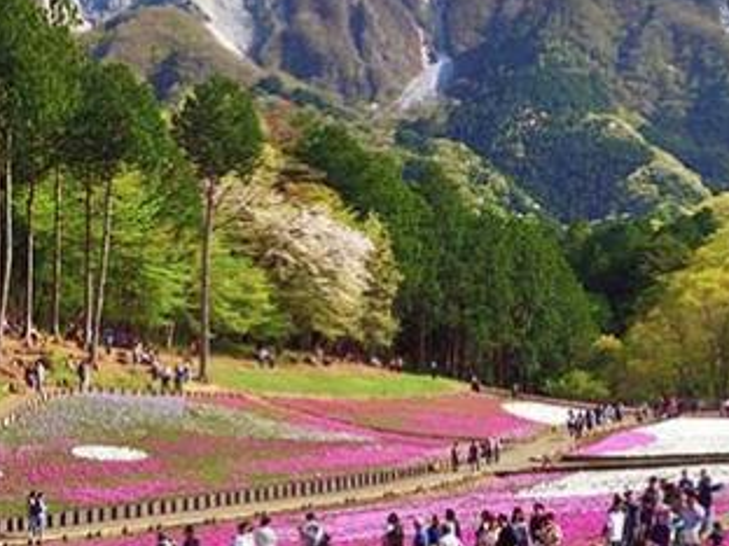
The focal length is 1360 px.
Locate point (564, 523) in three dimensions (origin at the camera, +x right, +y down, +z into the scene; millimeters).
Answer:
(6406, 8070, 42948)

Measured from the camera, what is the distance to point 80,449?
2365 inches

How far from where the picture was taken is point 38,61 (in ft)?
240

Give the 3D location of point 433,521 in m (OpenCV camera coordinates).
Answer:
(1.71, 6.19, 33.53)

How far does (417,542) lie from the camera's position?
1238 inches

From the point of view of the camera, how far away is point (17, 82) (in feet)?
238

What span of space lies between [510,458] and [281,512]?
66.1 feet

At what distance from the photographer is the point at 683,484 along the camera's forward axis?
113 ft

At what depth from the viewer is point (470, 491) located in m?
55.5

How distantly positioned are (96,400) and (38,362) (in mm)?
6541

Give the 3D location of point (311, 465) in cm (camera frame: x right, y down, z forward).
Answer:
(-241, 900, 6350)

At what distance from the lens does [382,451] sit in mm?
68273

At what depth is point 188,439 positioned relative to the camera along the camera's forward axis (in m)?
64.5

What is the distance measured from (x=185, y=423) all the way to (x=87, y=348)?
563 inches

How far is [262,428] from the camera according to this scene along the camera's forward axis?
70.1 m
